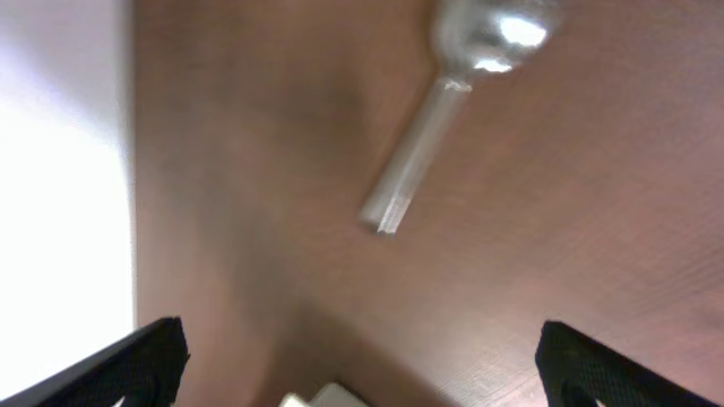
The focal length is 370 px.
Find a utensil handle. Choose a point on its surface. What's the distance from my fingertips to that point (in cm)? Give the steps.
Where the fingertips would meet: pixel (357, 336), depth ~ 9.5 cm
Utensil handle: pixel (388, 201), depth ~ 24.1 cm
Ahead = object depth - fingertip depth = 24.1 - 9.5 = 14.6 cm
Right of the fingertips ~ 2.0 cm
Down from the fingertips ~ -3.5 cm
Distance = sqrt(ahead**2 + right**2 + down**2) = sqrt(14.6**2 + 2.0**2 + (-3.5)**2) = 15.1 cm
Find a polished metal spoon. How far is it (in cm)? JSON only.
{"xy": [491, 32], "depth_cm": 17.0}
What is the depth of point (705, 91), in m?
0.145
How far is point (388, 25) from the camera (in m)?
0.191
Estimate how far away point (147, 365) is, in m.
0.078
